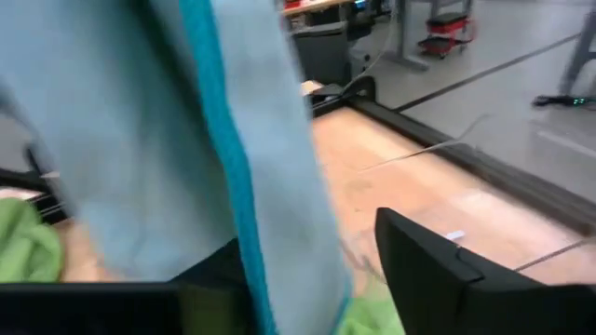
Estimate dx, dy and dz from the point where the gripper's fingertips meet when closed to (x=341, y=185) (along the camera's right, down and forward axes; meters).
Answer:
(0.051, 0.004, 0.345)

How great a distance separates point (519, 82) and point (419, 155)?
272.0 centimetres

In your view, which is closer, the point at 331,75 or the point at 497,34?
the point at 331,75

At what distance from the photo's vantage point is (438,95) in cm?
253.1

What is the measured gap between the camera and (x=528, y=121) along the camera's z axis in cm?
208.3

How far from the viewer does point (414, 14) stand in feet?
10.542

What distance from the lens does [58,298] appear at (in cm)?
3.5

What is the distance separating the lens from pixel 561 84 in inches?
93.85

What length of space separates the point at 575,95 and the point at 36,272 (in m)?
3.056

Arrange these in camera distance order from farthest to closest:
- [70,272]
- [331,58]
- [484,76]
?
1. [484,76]
2. [331,58]
3. [70,272]

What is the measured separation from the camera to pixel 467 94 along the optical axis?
2.483 meters

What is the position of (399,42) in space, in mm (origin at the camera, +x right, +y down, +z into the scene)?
(1083, -1391, 3257)

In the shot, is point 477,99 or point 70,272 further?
point 477,99

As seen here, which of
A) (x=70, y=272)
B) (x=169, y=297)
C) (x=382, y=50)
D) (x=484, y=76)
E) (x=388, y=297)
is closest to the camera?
(x=169, y=297)

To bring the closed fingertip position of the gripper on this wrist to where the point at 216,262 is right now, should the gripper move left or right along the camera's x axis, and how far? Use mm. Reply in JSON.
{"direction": "left", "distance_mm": 29}

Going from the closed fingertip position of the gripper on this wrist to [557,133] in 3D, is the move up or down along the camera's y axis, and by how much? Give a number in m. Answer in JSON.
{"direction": "up", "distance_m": 0.258}

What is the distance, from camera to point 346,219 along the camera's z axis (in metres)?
0.400

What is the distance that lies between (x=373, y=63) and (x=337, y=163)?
3.068 m

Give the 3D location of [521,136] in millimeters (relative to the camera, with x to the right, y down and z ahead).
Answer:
(1462, -226, 1969)

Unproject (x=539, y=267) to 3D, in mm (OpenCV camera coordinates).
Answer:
(246, 100, 307)

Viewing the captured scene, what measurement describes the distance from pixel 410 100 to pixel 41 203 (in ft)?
8.141

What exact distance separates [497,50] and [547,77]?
699 millimetres

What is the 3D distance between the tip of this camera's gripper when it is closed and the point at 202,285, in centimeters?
6.1

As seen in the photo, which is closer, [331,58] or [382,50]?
[331,58]

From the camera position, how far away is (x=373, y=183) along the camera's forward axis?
449mm

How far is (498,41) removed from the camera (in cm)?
322.5

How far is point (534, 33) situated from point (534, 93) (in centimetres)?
140.8
